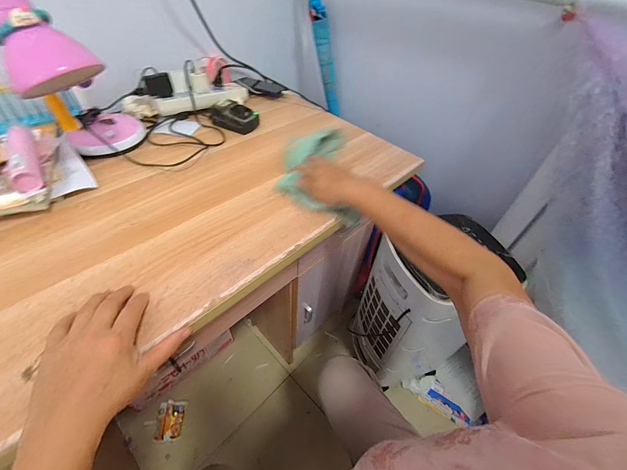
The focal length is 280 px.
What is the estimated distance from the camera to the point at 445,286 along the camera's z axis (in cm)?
37.7

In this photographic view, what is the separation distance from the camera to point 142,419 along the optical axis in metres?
0.86

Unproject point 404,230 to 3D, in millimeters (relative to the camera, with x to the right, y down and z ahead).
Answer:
(125, -6, 379)

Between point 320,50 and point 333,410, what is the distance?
3.089ft

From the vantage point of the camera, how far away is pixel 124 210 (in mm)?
447

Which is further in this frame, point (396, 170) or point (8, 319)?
point (396, 170)

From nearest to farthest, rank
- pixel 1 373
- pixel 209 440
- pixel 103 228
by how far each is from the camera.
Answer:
pixel 1 373, pixel 103 228, pixel 209 440

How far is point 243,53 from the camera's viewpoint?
2.936 feet

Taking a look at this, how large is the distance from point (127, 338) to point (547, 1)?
0.83 metres

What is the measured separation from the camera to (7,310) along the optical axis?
32.8 centimetres

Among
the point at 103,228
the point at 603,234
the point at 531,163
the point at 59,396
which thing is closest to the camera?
the point at 59,396

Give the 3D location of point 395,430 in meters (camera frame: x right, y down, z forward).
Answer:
(0.147, 0.350, 0.496)

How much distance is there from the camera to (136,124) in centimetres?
58.9

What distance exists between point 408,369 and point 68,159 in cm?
108.7

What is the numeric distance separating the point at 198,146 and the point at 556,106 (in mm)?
689

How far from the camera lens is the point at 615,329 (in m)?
0.57

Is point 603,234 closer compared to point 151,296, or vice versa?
point 151,296

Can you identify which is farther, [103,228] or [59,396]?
[103,228]

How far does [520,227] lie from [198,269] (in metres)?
0.67

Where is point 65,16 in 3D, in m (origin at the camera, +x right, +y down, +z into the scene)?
(-0.484, -0.426, 0.539)

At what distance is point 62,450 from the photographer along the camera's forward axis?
22.3cm

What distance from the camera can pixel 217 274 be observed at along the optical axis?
38.1 centimetres

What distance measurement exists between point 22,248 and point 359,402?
585 mm
